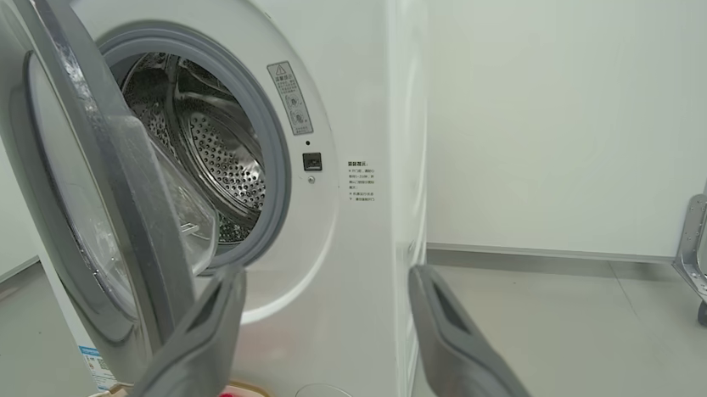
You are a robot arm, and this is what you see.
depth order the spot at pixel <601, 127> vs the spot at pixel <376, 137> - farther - the spot at pixel <601, 127>
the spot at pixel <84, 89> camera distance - 9.2 inches
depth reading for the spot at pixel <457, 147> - 38.4 inches
